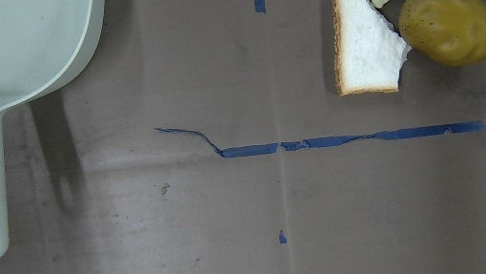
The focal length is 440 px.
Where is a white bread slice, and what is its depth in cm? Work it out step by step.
Location: (370, 51)
Edge pixels: (336, 37), (399, 36)
Span in the image = √((399 − 336)² + (37 − 36)²) = 63 px
Real span ≈ 6.0 cm
Depth = focal length × real span ÷ span in the image = 440 × 6.0 ÷ 63 = 41.9 cm
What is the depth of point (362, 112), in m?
0.450
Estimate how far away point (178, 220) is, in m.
0.464
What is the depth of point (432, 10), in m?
0.390
